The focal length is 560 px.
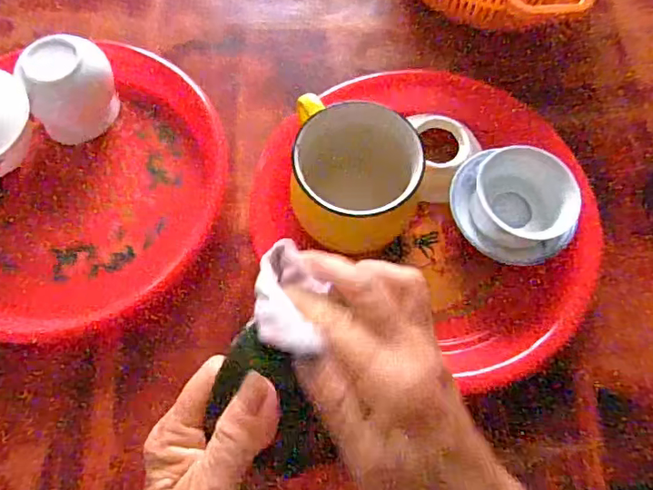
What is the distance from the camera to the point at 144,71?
464 millimetres

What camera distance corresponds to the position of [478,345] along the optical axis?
0.411m

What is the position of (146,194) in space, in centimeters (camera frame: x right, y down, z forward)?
(-14.8, -4.2, 44.5)

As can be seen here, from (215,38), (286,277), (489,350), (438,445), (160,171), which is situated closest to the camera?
(438,445)

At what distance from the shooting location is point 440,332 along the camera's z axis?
0.420 metres

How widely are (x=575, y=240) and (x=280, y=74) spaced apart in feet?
0.918

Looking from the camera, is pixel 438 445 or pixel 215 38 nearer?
pixel 438 445

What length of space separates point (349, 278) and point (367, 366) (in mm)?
43

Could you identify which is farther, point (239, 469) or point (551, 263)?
point (551, 263)

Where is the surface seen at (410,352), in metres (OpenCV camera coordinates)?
(0.036, 0.046, 0.247)

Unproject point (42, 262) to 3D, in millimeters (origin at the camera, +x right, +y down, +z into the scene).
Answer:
(-218, 13, 417)

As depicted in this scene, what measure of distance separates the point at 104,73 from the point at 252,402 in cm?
31.5

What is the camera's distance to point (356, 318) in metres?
0.256

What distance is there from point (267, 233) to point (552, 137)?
0.826ft

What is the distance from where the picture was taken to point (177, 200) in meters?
0.437

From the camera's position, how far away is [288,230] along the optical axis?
1.401 ft

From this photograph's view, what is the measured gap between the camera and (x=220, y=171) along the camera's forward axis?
17.19 inches

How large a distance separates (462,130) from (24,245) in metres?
0.356

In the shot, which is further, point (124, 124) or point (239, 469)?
point (124, 124)

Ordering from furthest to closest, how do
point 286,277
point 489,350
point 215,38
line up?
point 215,38 > point 489,350 > point 286,277

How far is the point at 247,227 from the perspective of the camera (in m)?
0.431

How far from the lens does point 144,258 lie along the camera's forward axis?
1.384ft

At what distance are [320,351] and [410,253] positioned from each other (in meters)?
0.210
